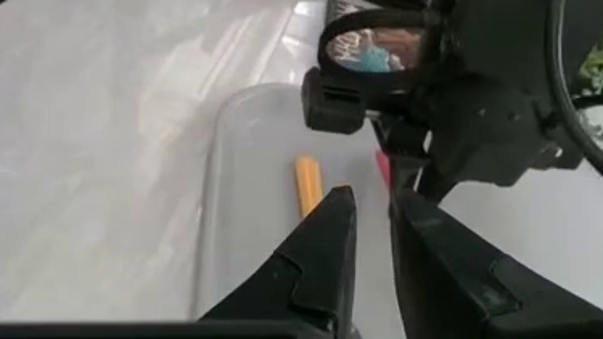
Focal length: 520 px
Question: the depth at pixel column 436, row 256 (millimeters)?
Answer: 73mm

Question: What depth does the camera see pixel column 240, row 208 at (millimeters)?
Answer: 384mm

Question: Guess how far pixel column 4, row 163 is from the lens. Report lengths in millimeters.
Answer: 362mm

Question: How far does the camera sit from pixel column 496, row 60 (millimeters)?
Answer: 213mm

